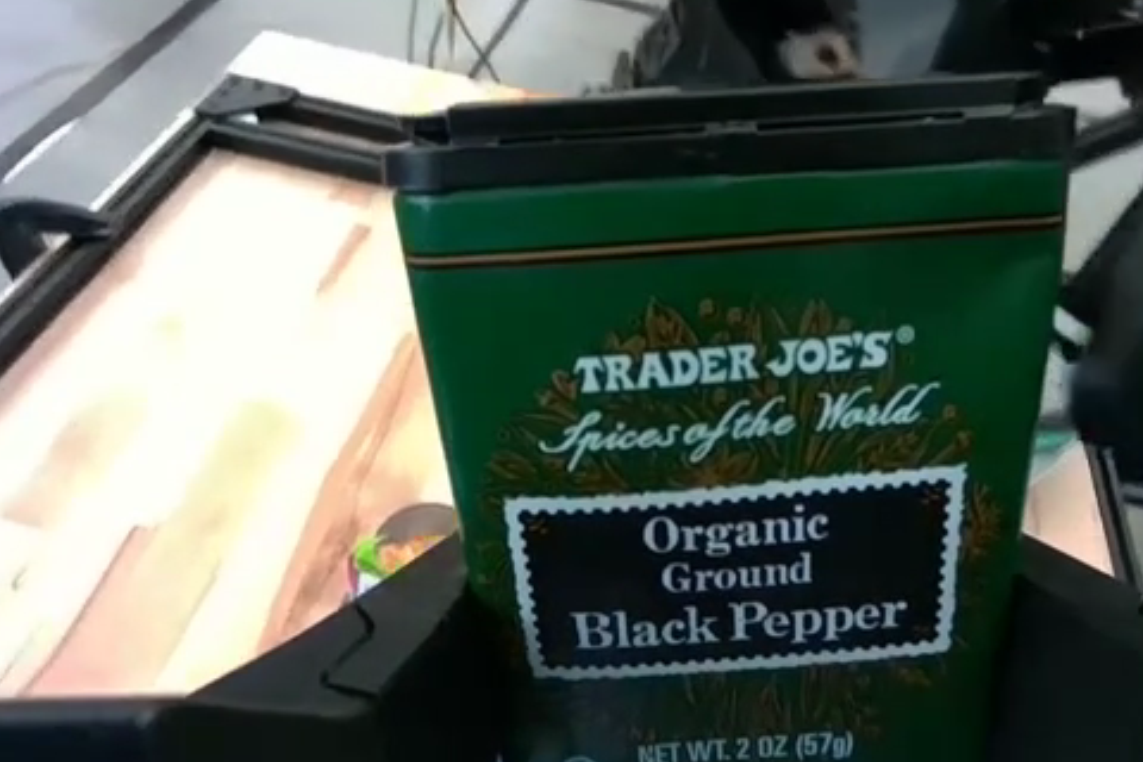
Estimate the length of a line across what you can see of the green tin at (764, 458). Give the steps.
True size ≈ 5.3 cm
Edge pixels: (450, 475), (1030, 445)
Apparent size = √((1030 − 450)² + (475 − 445)²) = 581 px
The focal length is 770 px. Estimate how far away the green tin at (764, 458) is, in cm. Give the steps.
Depth = focal length × true size ÷ apparent size = 770 × 5.3 ÷ 581 = 7.0 cm
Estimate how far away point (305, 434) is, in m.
0.481
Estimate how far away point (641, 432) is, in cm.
6.9
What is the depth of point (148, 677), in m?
0.382
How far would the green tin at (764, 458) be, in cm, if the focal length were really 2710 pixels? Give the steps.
Depth = focal length × true size ÷ apparent size = 2710 × 5.3 ÷ 581 = 24.7 cm
